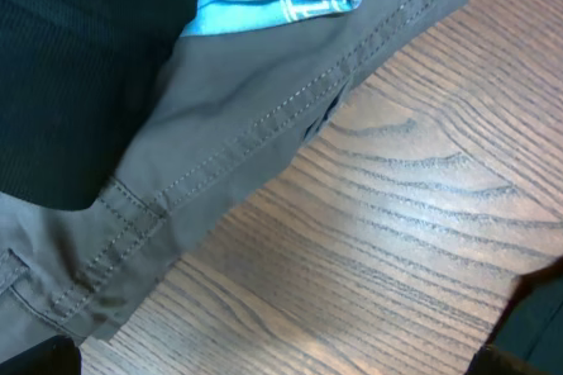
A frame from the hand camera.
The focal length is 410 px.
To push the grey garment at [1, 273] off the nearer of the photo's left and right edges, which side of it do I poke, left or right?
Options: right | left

right

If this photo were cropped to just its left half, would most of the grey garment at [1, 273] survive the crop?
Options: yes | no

yes

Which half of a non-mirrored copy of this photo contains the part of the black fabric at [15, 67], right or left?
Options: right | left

left

